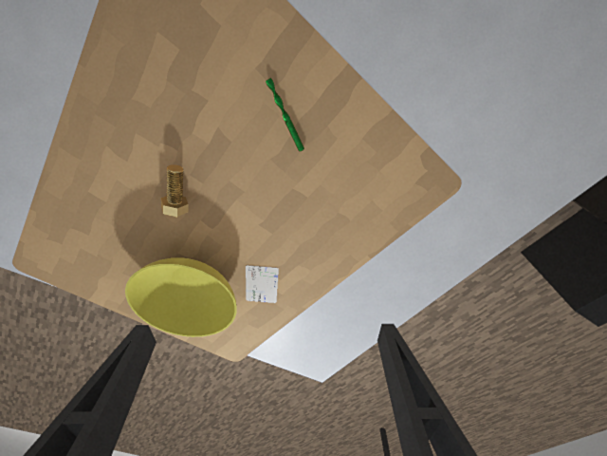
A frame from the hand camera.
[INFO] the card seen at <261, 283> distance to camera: 503 mm.
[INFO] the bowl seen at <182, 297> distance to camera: 520 mm.
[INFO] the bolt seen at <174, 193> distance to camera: 379 mm.
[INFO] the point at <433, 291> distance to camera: 510 mm.
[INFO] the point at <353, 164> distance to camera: 377 mm.
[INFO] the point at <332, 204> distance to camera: 412 mm.
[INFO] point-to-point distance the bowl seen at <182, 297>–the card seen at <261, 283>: 146 mm.
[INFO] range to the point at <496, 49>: 303 mm.
